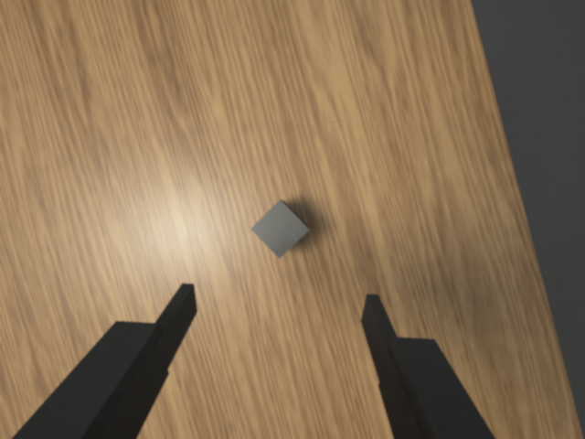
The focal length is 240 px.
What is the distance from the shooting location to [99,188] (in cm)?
22.6

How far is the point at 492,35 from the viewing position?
1.023 m

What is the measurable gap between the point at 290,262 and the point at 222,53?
0.190 metres

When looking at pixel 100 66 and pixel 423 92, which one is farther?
pixel 100 66

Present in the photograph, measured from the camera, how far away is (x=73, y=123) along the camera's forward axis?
0.740ft

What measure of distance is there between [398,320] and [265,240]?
0.436ft

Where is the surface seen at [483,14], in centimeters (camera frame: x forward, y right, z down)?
(102.3, 79.9, -86.0)

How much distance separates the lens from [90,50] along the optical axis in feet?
0.725

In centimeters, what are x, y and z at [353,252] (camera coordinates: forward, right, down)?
(20.8, 5.2, 2.8)

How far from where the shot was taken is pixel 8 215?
235 millimetres

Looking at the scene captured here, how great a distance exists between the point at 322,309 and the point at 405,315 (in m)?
0.070

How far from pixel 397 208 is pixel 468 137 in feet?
0.259

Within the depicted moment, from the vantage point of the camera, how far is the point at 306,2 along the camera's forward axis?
20.3 centimetres

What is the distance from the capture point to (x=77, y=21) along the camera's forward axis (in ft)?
0.725

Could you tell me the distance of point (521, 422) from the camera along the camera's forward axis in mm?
202

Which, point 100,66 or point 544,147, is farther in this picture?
point 544,147
